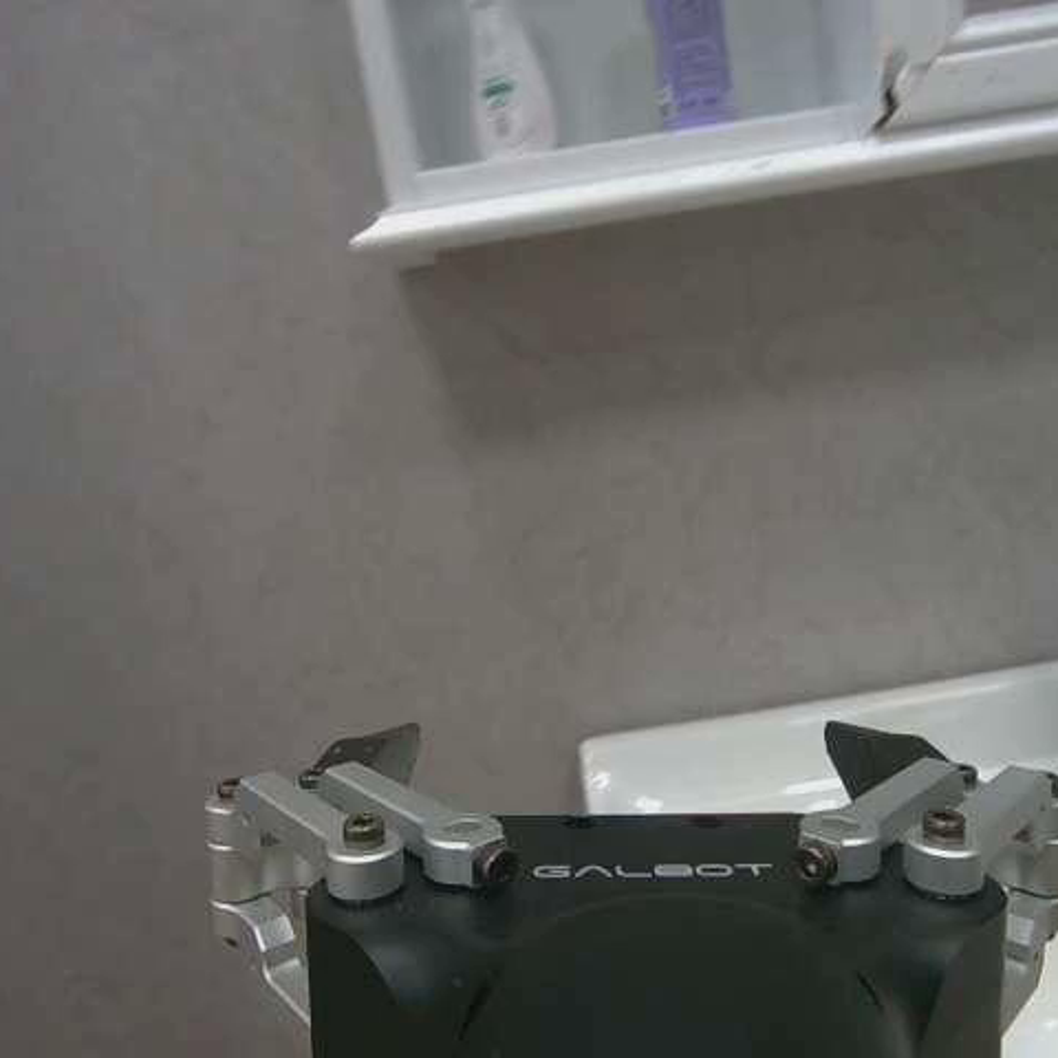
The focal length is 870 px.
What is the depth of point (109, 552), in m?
0.63
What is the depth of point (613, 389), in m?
0.61
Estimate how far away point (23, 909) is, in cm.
69.6
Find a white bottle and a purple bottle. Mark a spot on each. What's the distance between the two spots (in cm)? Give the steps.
White bottle: at (514, 115), depth ≈ 48.7 cm
Purple bottle: at (691, 31), depth ≈ 48.4 cm
Offset across the image ≈ 11.0 cm
Depth offset = 48.7 − 48.4 = 0.3 cm
Distance = √(offset across the image² + depth offset²) = √(11.0² + 0.3²) = 11.0 cm
